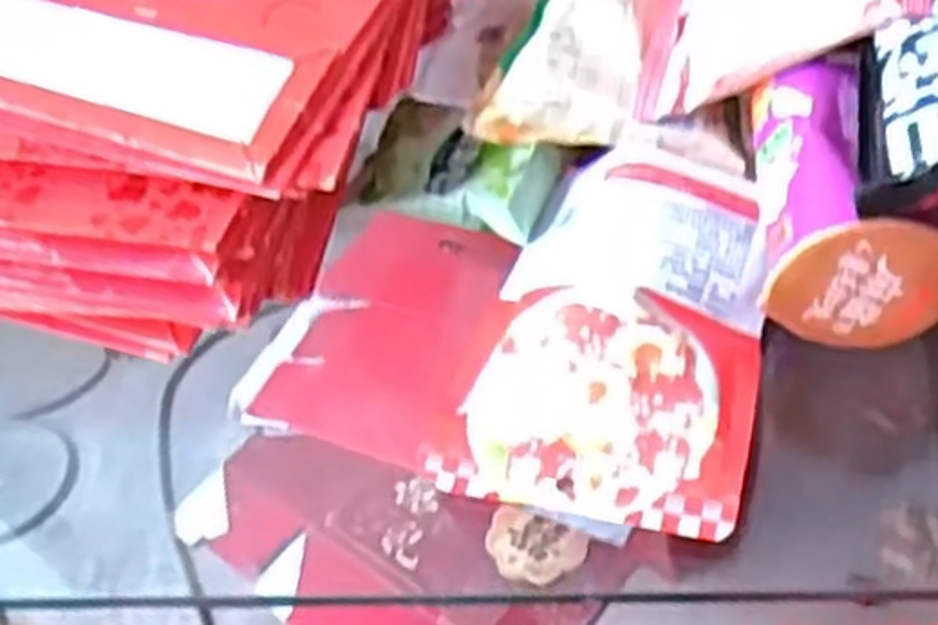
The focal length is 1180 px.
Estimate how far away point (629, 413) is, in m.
0.454
